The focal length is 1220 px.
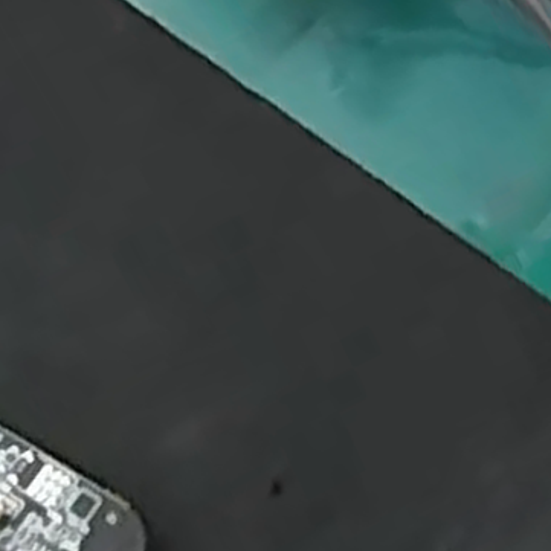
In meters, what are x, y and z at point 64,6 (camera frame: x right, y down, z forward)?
(-0.031, -0.040, 0.185)

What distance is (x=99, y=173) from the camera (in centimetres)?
17.7

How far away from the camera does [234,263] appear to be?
0.174 metres

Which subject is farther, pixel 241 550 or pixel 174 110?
pixel 174 110

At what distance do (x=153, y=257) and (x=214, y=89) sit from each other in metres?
0.027

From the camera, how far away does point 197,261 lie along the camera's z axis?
0.570 feet

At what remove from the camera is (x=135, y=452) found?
164 millimetres

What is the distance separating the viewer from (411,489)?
0.162 metres

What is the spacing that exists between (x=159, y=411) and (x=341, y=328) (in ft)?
0.088

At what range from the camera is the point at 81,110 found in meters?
0.180

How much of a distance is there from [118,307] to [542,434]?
0.060 metres

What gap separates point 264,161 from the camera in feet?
0.587

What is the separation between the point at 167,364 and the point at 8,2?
61mm

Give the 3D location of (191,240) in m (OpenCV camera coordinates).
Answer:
(-0.012, -0.005, 0.175)

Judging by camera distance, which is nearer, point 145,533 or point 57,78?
point 145,533

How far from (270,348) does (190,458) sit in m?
0.018

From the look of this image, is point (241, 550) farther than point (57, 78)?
No

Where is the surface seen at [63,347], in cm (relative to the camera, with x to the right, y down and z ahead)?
(-2.8, 1.0, 16.9)

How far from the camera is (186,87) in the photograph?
7.12 inches

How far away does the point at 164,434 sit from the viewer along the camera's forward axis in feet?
0.541

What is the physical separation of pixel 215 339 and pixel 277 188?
0.024m
